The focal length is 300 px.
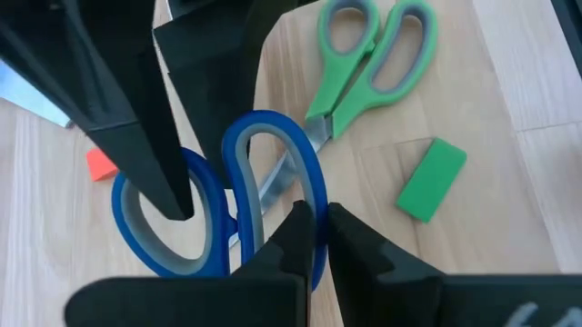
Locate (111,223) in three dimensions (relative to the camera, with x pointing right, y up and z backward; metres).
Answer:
(-0.117, -0.037, -0.187)

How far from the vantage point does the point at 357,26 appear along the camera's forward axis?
194mm

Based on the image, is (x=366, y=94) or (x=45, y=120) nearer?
(x=366, y=94)

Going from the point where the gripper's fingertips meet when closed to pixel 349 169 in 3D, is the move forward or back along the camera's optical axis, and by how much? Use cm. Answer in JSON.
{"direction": "forward", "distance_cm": 6.6}

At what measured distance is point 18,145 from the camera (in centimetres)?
20.9

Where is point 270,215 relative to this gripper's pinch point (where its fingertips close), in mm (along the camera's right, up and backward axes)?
(-24, -11, -66)

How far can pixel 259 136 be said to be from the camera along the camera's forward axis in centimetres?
18.7

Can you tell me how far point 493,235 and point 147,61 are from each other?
0.180m

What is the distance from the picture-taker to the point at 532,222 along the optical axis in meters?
0.158

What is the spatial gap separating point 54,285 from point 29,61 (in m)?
0.169

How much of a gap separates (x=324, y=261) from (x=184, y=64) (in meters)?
0.092

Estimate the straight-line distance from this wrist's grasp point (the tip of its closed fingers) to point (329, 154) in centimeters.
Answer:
7.5

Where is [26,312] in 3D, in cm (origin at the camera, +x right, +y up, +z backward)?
(-16.6, -9.1, -18.2)

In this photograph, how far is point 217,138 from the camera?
0.114m

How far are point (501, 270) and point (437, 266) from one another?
3.2 cm

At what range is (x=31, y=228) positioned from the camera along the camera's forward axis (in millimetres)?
194

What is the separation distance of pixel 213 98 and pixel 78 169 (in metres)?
0.147

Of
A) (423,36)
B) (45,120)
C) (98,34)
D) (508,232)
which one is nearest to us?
(98,34)

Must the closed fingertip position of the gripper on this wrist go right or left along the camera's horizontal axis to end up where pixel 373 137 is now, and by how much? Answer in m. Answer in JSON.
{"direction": "right", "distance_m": 0.038}

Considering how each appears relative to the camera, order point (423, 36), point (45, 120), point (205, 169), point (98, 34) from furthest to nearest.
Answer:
point (45, 120) > point (423, 36) > point (205, 169) > point (98, 34)

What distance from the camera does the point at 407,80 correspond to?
175 mm

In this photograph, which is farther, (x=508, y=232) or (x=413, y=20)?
(x=413, y=20)

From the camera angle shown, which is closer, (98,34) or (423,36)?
(98,34)

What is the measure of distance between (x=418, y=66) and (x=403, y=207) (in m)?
0.085

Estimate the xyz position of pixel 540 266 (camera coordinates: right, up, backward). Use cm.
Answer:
(13.0, -5.3, -15.3)

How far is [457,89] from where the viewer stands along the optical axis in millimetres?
177

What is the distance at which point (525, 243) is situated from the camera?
156 millimetres
